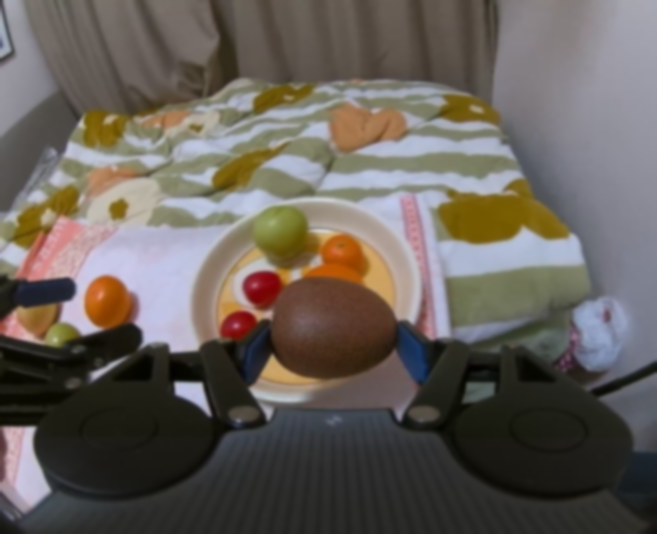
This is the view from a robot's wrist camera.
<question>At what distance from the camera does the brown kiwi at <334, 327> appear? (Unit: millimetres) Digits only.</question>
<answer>118</answer>
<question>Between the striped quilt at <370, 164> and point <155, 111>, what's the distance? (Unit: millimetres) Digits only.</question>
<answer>1067</answer>
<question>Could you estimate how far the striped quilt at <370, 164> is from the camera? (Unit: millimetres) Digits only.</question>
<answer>713</answer>
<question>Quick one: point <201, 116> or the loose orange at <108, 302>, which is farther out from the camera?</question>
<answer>point <201, 116></answer>
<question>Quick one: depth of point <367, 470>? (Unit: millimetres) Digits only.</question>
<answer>42</answer>
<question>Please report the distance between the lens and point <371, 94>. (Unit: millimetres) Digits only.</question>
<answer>964</answer>
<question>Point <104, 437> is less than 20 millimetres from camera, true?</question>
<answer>Nope.</answer>
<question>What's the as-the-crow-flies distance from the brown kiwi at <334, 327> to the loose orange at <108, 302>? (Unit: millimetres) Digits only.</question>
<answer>266</answer>
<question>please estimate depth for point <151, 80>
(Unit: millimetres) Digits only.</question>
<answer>1060</answer>
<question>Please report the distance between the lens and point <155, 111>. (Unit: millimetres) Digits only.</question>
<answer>1114</answer>
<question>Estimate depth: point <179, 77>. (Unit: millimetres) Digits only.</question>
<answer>1094</answer>
